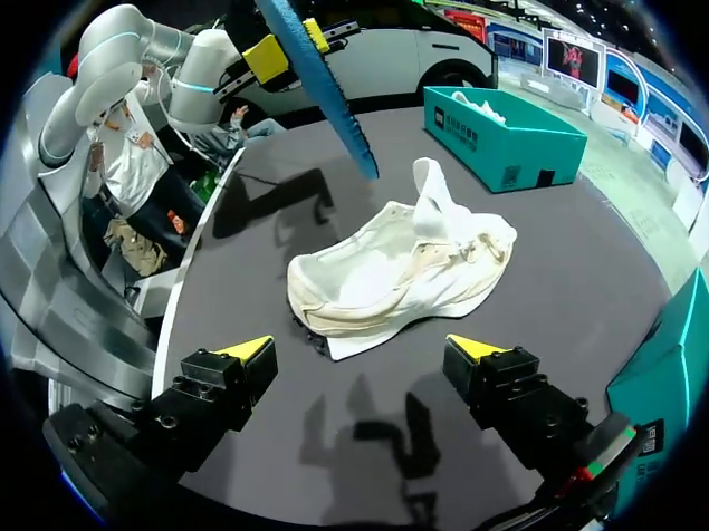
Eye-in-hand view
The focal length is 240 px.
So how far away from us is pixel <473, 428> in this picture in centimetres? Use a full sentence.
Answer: Pixel <473, 428> sits 17.6 cm from the camera.
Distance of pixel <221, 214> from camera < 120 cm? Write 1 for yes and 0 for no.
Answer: 1
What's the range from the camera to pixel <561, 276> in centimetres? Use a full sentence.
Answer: Along the camera's viewing axis, pixel <561, 276> is 25.5 cm out.
